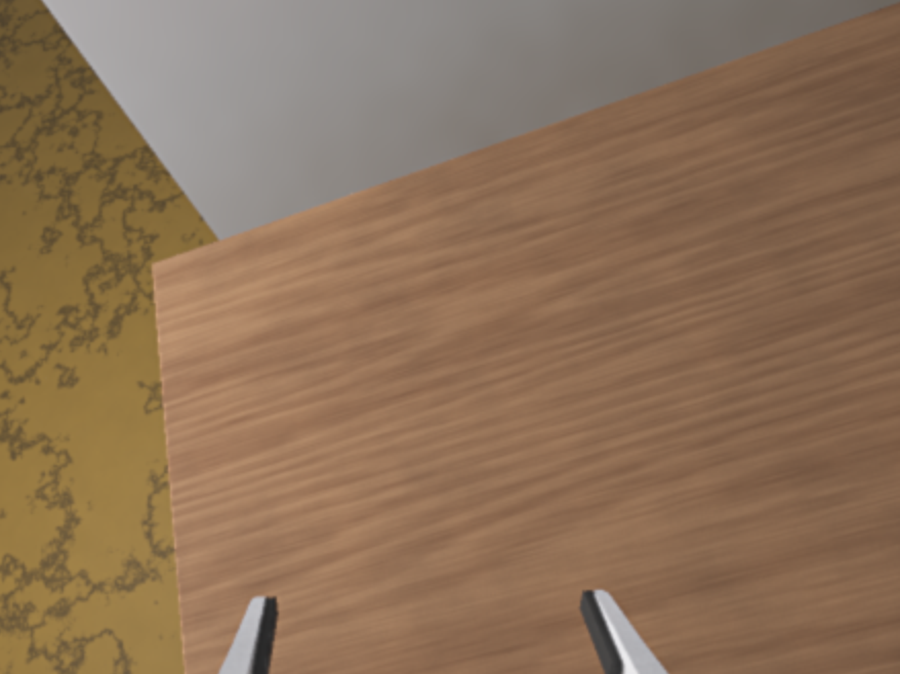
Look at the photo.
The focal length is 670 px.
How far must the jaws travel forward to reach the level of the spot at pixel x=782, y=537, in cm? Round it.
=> 15 centimetres
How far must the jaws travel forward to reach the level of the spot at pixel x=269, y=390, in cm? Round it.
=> 27 centimetres
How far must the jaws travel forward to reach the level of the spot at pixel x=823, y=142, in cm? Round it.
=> 31 centimetres
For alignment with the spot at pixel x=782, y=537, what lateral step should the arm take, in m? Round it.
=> right: 0.18 metres
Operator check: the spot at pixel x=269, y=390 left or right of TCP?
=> left
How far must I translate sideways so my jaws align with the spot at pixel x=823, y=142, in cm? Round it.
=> right: 25 centimetres
